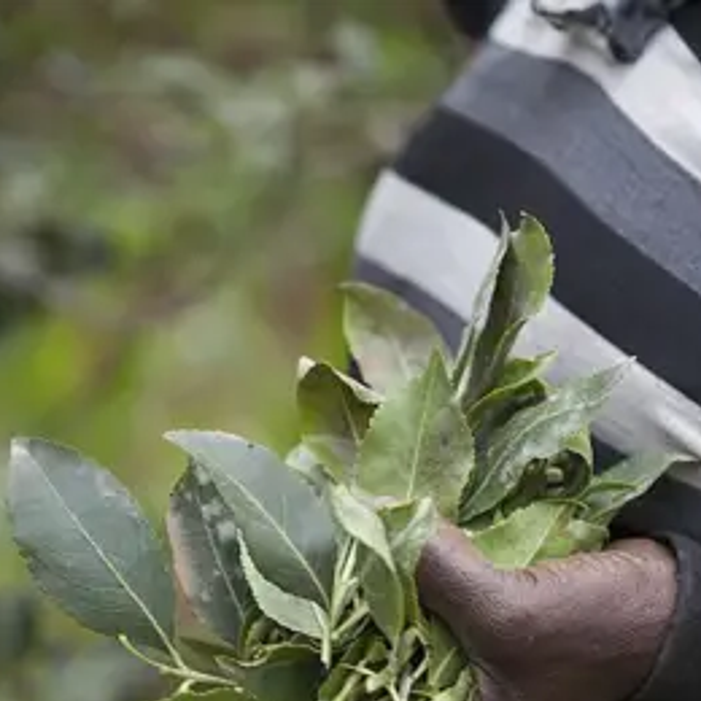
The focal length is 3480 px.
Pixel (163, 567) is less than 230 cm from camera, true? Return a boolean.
True
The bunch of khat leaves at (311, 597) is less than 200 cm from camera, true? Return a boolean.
True
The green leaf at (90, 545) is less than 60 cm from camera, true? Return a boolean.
False
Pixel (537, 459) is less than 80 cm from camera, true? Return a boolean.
False
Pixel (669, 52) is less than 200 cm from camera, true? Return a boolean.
True
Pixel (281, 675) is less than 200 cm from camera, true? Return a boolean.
True
